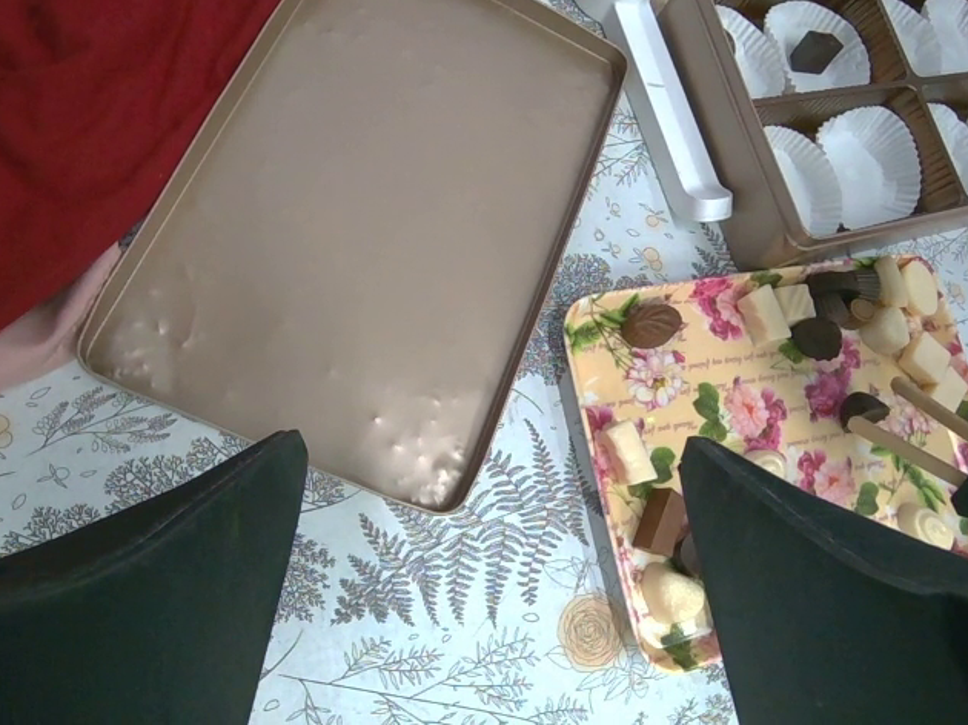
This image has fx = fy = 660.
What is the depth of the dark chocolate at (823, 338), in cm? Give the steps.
Real size ≈ 3.0 cm
Edge pixels: (792, 338), (841, 338)
Size in pixels = 841 − 792 = 49 px
Distance = focal length × real size ÷ size in pixels = 660 × 3.0 ÷ 49 = 40.4 cm
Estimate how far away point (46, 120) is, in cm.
31.6
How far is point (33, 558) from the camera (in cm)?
7.8
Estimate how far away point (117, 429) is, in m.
0.313
